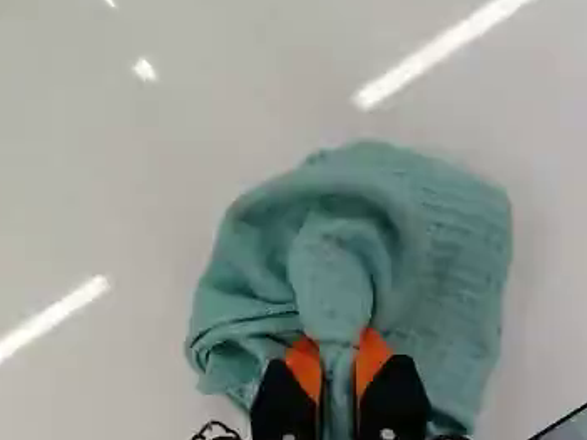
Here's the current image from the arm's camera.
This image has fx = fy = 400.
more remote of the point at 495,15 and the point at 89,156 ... The point at 89,156
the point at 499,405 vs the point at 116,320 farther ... The point at 116,320
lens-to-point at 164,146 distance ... 26.3 centimetres
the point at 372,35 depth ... 24.7 centimetres
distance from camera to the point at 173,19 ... 27.9 centimetres
